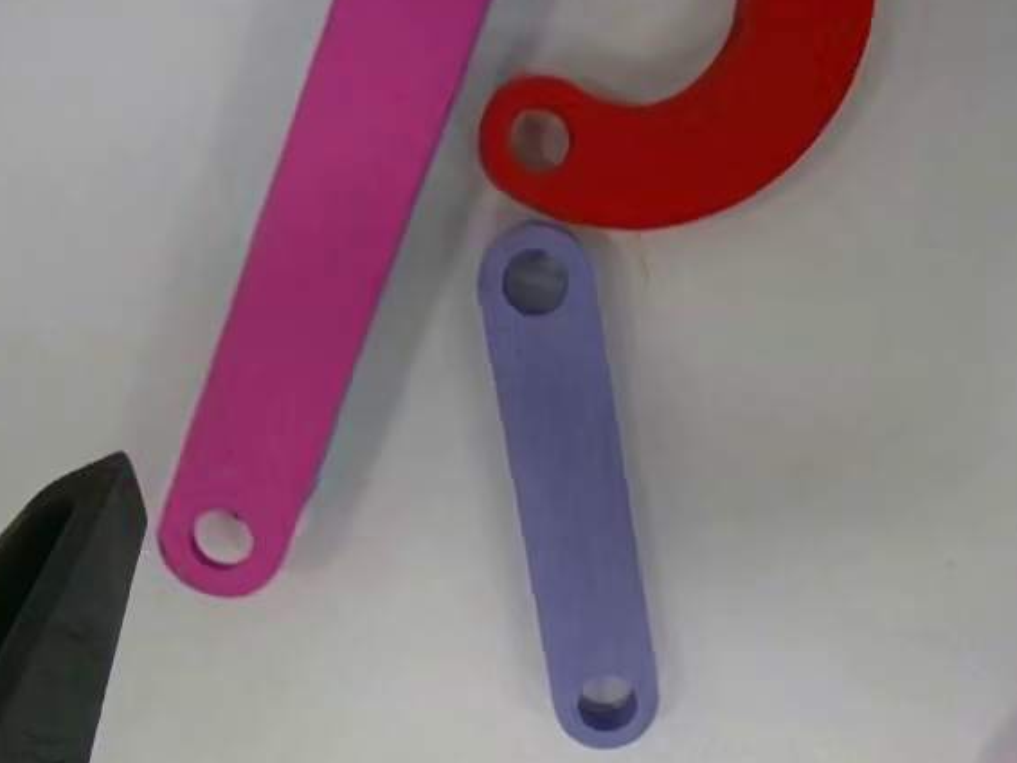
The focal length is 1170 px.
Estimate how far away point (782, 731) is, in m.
0.206
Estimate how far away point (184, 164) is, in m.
0.175
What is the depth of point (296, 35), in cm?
17.1
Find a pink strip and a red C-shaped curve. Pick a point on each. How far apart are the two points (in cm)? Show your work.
Pink strip: pixel (281, 332), depth ~ 17.2 cm
Red C-shaped curve: pixel (665, 161), depth ~ 17.1 cm
Offset across the image ~ 6.2 cm
Depth offset = 17.2 - 17.1 = 0.1 cm
Straight-line distance = sqrt(offset across the image**2 + depth offset**2) = sqrt(6.2**2 + 0.1**2) = 6.2 cm
